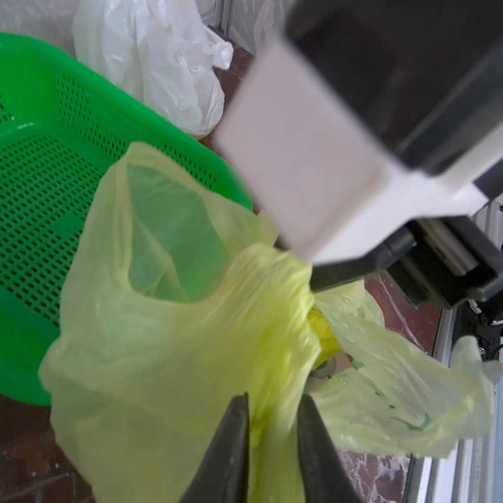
how far to the white bag near x=146, y=42 from the fingertips
Reply in plain English.
The fingertips are 39.1 centimetres from the white bag near x=146, y=42.
